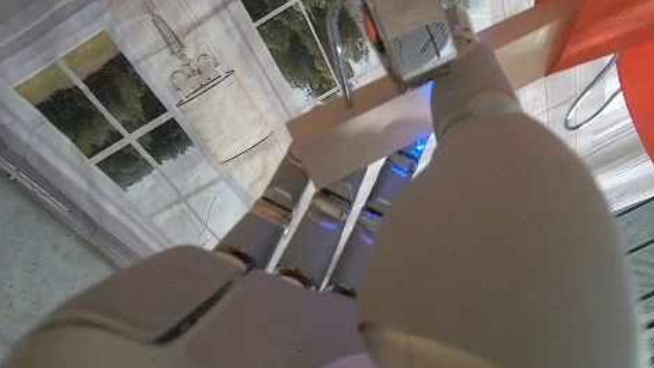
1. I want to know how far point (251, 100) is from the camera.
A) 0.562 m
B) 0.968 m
A)
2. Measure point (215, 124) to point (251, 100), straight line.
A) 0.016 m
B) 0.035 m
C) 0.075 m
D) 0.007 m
C)
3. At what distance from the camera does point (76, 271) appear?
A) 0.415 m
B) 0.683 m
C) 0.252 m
B)
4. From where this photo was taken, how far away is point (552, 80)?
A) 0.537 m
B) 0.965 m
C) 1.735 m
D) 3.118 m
A)
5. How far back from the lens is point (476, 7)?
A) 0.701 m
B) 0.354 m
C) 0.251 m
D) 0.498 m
D)
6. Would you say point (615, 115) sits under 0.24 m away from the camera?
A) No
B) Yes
A)
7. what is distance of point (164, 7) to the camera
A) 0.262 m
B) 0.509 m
B)
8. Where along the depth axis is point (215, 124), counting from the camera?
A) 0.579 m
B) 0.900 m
A)
